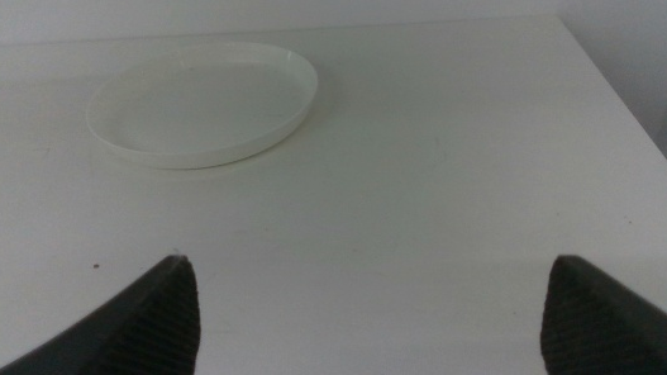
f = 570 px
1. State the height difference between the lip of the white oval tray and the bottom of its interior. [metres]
0.016 m
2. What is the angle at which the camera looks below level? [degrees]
38 degrees
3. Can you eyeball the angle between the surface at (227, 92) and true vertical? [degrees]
90 degrees
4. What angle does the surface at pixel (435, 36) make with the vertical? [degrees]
90 degrees
